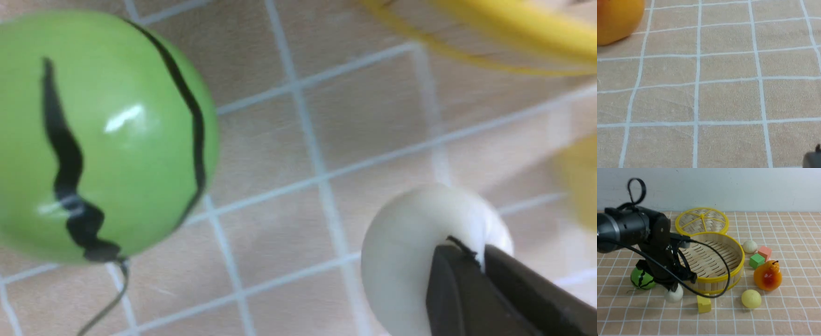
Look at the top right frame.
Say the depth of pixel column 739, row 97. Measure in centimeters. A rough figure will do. That's 30 cm.
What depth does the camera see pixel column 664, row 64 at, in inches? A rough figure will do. About 13 in from the camera.
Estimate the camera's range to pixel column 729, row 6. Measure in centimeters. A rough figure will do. Close to 39 cm.
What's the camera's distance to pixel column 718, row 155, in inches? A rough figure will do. Approximately 10 in.
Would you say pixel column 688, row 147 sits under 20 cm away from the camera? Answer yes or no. no
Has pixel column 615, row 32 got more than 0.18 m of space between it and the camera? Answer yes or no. yes
